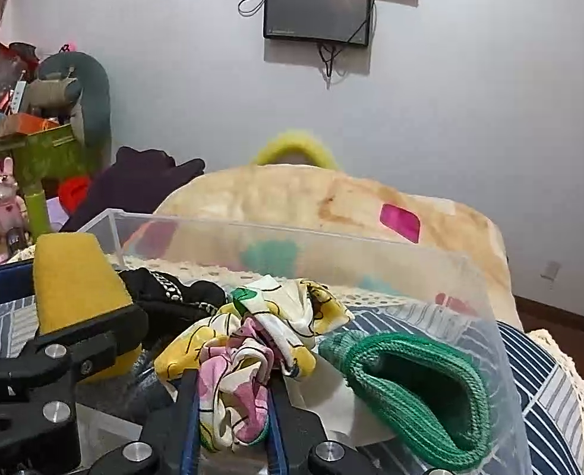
**Which is farther from the spot the photo was taken from, the spot at pixel (251, 168) or the spot at pixel (273, 71)?**
spot at pixel (273, 71)

**Is it more than 4.3 centimetres from the camera to the spot at pixel (239, 456)? Answer yes or no.**
yes

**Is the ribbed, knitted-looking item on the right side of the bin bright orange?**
No, the ribbed item on the right side of the bin is green.

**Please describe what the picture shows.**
A black gripper is positioned at a transparent container holding several fabric items, in a room with a pale wall and a bed-like surface in the background.

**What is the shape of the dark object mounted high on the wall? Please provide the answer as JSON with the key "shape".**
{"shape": "rectangular"}

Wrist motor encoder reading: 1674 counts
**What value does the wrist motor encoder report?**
1674 counts

**When you look at this picture and think about how far things are from the camera, which would you say is nearer, the spot at pixel (449, 235) or the floral scrunchie located at (256, 339)?**
floral scrunchie located at (256, 339)

**What depth would a depth sensor at the camera report for the spot at pixel (306, 153)? (in centimeters) Just the number.**
148.0

